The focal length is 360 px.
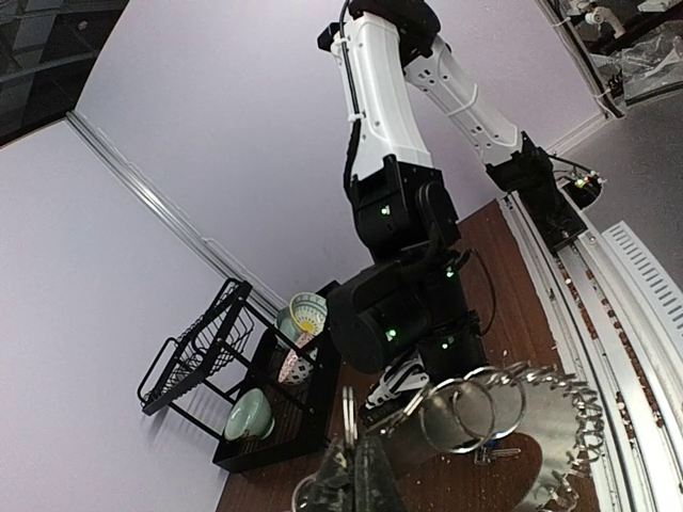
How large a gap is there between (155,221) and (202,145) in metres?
0.265

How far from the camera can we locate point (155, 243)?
86.0cm

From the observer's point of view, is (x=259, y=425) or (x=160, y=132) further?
(x=160, y=132)

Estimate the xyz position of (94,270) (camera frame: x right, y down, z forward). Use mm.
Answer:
(-596, 8, 686)

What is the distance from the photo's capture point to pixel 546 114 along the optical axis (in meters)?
0.628

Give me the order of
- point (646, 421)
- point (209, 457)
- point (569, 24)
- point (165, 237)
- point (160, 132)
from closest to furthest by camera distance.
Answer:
1. point (646, 421)
2. point (569, 24)
3. point (209, 457)
4. point (160, 132)
5. point (165, 237)

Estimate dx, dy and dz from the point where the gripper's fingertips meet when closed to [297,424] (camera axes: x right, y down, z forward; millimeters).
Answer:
(-101, 232, 511)

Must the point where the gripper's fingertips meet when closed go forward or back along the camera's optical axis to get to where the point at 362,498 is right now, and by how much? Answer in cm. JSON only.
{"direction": "back", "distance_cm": 3.1}

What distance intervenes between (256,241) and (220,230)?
0.110m

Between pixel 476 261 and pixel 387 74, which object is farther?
pixel 476 261

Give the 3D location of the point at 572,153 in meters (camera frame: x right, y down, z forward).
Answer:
(0.434, -0.224, 0.594)

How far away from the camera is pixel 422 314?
27.2 cm

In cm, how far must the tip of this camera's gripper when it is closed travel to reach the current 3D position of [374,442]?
1.1

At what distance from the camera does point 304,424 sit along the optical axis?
513mm

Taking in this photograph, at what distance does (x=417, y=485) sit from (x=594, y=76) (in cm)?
77.8

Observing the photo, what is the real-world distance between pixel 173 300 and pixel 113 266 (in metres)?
0.176

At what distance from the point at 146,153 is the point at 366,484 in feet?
3.300

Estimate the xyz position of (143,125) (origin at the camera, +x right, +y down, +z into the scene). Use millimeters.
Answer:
(-543, -369, 779)

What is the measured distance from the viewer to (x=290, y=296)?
1.047 meters

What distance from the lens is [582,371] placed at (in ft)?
1.056

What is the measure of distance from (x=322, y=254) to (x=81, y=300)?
0.606 meters

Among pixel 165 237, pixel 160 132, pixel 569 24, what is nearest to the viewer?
pixel 569 24

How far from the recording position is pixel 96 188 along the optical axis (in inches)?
30.59

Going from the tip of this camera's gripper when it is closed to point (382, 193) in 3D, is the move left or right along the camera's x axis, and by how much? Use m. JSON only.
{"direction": "right", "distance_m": 0.024}

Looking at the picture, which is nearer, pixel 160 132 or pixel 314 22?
pixel 314 22

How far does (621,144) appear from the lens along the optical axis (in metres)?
0.491

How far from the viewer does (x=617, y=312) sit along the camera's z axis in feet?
1.084
